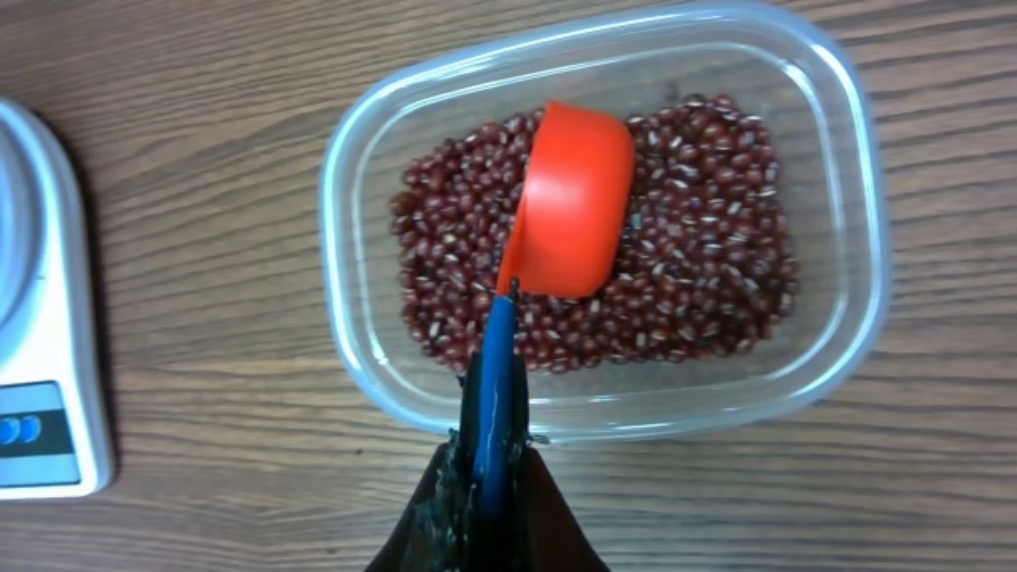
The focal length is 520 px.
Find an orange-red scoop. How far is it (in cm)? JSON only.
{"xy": [569, 216], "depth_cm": 15.6}
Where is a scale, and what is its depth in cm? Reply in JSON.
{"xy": [54, 429], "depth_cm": 26.2}
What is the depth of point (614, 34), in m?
0.145
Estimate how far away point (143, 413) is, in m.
0.272
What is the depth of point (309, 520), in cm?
24.8
